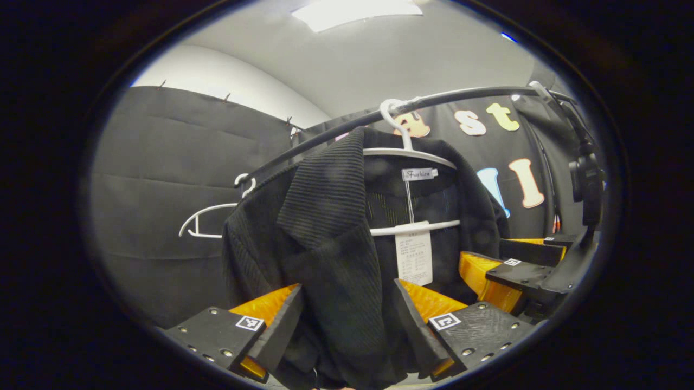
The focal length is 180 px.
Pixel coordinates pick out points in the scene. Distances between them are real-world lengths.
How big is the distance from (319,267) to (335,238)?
3.2cm

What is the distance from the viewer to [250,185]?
1.612ft

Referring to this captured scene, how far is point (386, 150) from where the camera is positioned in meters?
0.20

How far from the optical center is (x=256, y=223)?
14.8cm

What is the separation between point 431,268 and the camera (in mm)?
201

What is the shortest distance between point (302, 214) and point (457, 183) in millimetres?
212

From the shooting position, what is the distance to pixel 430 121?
3.100 feet

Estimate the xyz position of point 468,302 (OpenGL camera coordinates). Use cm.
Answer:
(18.2, -18.0, -16.5)

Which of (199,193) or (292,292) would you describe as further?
(199,193)

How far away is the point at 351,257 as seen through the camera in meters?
0.12

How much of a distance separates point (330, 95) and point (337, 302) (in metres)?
2.92

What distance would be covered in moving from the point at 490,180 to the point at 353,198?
924 mm

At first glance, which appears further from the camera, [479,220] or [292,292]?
[479,220]

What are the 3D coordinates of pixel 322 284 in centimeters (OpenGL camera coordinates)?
(-2.0, -8.1, -12.4)

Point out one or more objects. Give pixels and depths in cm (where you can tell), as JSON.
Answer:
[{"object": "black ribbed jacket", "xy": [331, 227], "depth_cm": 13.2}, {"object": "dark rail", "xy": [336, 130], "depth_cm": 27.2}, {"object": "white hanger", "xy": [412, 154]}]

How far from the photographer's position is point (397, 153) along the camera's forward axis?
0.20 metres

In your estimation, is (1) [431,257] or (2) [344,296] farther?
(1) [431,257]

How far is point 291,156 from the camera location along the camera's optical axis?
1.097ft
